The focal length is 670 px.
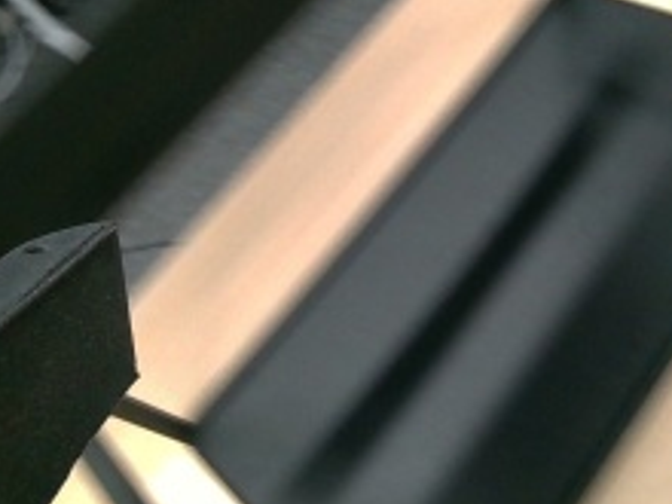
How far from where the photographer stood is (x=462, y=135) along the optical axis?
46.8 cm

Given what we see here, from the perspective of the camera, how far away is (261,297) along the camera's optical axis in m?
0.483

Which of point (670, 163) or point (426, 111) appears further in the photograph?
point (426, 111)

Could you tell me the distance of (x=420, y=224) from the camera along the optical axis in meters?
0.448

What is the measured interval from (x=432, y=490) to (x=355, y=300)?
12.8 cm

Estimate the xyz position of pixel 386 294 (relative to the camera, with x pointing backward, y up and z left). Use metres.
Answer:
(-0.434, -0.027, -0.033)

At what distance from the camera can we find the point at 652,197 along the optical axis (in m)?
0.390

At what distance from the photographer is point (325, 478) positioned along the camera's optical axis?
39.7 cm

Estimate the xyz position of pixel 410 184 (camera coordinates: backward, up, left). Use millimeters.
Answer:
(-466, 48, -53)

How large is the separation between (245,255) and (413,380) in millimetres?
172

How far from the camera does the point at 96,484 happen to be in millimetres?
463

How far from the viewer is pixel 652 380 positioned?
0.347 meters

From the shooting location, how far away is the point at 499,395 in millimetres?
378

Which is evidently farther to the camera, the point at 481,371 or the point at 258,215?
the point at 258,215

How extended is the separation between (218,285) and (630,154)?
11.94 inches

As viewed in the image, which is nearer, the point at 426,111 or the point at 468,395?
the point at 468,395

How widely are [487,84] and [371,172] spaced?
4.29 inches

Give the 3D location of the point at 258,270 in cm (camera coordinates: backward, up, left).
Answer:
(-49.6, -1.3, 5.6)

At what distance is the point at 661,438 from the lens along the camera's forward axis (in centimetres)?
33.4

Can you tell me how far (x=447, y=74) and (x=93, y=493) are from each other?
39.2 centimetres

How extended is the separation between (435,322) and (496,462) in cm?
9.1
